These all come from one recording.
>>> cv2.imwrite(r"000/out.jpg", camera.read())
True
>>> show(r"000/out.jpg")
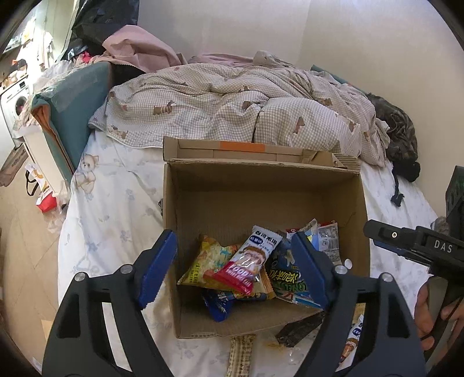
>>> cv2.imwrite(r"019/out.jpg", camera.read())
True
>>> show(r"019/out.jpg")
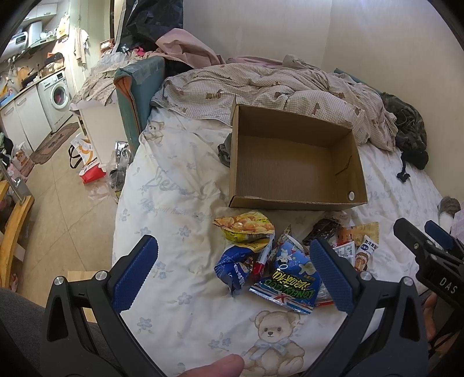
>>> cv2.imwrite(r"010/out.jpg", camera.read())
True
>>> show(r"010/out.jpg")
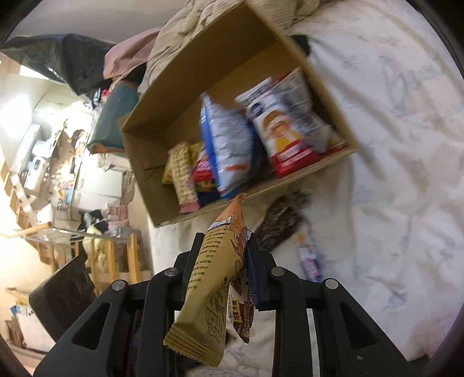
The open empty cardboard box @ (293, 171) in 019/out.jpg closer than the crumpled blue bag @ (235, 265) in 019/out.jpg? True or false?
false

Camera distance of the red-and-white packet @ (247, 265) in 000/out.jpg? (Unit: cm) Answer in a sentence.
The distance between the lens and the red-and-white packet @ (247, 265) in 000/out.jpg is 18.7 centimetres.

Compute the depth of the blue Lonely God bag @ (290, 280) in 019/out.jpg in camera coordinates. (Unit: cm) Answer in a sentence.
The blue Lonely God bag @ (290, 280) in 019/out.jpg is at a depth of 22.4 centimetres.

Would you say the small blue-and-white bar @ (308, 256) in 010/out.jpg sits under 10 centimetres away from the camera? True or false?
false

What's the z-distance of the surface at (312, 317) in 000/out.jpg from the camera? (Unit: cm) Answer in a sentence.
In camera coordinates, the surface at (312, 317) in 000/out.jpg has a depth of 20.5 centimetres.

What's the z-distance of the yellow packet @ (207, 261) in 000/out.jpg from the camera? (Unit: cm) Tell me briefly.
The yellow packet @ (207, 261) in 000/out.jpg sits 18.8 centimetres from the camera.

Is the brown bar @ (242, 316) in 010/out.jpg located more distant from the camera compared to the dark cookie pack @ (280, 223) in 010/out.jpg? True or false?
false

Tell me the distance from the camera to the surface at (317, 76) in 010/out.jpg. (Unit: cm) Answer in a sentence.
Measured from the camera, the surface at (317, 76) in 010/out.jpg is 9.9 centimetres away.

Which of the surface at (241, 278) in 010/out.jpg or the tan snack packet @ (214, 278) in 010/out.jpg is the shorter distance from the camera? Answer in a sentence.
Out of the surface at (241, 278) in 010/out.jpg and the tan snack packet @ (214, 278) in 010/out.jpg, closest to the camera is the tan snack packet @ (214, 278) in 010/out.jpg.

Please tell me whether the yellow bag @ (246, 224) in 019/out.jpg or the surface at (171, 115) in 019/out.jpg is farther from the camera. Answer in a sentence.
Seen from the camera, of the yellow bag @ (246, 224) in 019/out.jpg and the surface at (171, 115) in 019/out.jpg the further one is the surface at (171, 115) in 019/out.jpg.

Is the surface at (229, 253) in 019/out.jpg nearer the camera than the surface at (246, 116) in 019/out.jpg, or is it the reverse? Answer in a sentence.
From the camera's viewpoint, the closer of the surface at (229, 253) in 019/out.jpg and the surface at (246, 116) in 019/out.jpg is the surface at (229, 253) in 019/out.jpg.

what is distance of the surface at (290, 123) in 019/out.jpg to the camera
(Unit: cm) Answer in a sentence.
Looking through the camera, the surface at (290, 123) in 019/out.jpg is about 35.7 centimetres away.

